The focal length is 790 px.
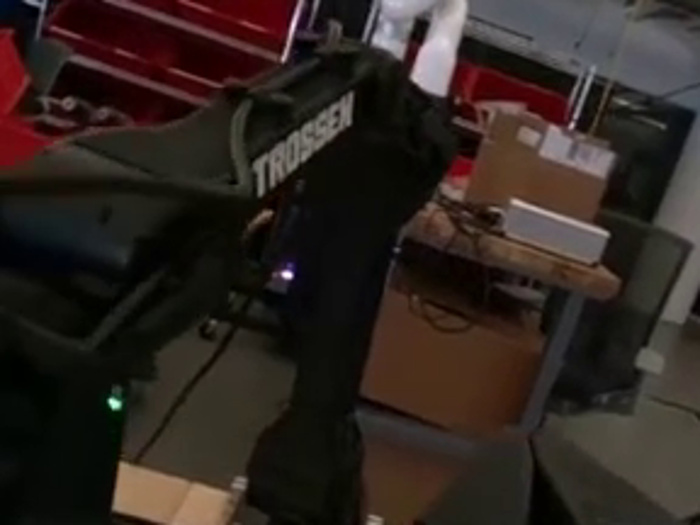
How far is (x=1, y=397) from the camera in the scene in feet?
0.805

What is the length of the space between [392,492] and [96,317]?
218.8 cm

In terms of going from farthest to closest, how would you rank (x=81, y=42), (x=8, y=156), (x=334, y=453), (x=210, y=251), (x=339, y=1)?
1. (x=339, y=1)
2. (x=81, y=42)
3. (x=8, y=156)
4. (x=334, y=453)
5. (x=210, y=251)

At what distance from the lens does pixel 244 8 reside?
440.4 cm

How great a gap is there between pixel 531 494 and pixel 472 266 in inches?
96.54

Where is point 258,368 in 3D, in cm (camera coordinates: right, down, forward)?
(-38.7, 46.9, 352.1)

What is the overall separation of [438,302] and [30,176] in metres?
2.050

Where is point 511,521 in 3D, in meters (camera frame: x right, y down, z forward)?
(0.016, 0.025, 0.074)

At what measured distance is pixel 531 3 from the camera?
16.602 ft

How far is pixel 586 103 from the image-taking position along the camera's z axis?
5.030m

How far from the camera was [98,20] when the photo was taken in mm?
4341

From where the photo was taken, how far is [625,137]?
5048mm

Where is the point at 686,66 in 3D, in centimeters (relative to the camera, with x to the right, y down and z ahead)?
(221.2, -129.1, 503.4)

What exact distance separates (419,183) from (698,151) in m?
5.135

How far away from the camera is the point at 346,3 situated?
4.814 metres

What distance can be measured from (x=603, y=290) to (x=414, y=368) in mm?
584

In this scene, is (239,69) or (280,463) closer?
(280,463)

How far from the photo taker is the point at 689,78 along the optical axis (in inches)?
198.60

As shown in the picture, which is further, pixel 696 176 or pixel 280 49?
pixel 696 176

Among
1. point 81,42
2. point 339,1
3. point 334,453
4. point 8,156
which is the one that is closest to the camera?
point 334,453

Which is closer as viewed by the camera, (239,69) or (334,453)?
(334,453)

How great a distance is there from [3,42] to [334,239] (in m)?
1.998

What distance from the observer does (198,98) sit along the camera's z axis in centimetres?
432.0
